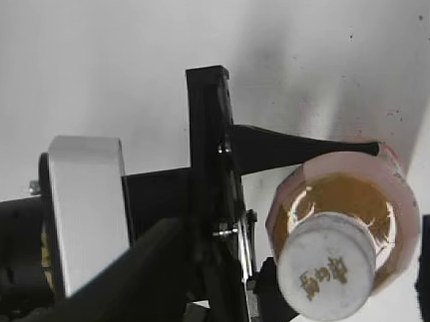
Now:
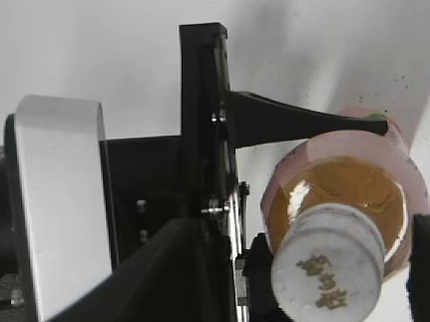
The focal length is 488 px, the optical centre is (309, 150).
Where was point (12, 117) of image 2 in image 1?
[45, 155]
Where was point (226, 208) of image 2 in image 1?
[235, 231]
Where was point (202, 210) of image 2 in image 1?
[213, 234]
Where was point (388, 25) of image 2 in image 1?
[381, 63]
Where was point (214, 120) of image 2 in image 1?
[220, 151]
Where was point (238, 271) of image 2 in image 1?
[250, 292]
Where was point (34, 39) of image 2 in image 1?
[55, 90]
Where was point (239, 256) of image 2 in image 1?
[250, 278]
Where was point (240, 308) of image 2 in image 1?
out of view
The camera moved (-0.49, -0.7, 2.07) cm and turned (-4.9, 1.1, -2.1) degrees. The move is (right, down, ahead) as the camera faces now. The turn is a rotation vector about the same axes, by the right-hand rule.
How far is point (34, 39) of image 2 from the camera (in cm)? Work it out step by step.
Match in image 1: (55, 90)
Lens distortion: small
Without the rotation = (55, 90) rotated by (4.9, -1.1, 2.1) degrees = (42, 36)
Disparity in x = 42 - 34 = 8 px, too small to triangulate
Depth ≈ 36.9 cm
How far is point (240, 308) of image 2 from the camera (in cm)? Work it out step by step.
Match in image 1: out of view, so can't triangulate
Depth ≈ 23.6 cm
